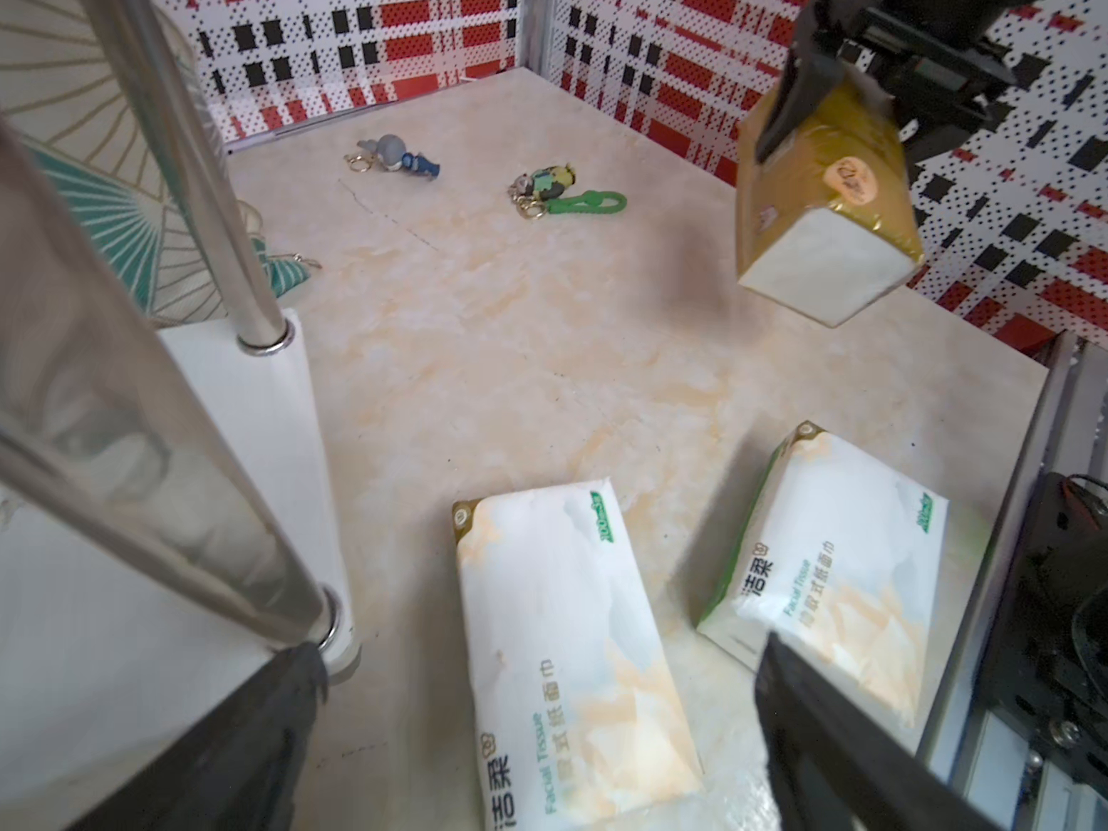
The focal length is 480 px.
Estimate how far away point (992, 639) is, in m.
0.288
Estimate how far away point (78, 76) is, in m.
0.197
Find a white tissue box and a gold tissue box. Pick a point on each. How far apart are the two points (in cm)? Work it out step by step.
White tissue box: pixel (566, 642), depth ≈ 20.8 cm
Gold tissue box: pixel (826, 197), depth ≈ 26.7 cm
Gap across the image ≈ 25.2 cm
Depth gap = 26.7 - 20.8 = 5.9 cm
Total distance = √(gap across the image² + depth gap²) = √(25.2² + 5.9²) = 25.9 cm
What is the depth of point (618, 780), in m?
0.183
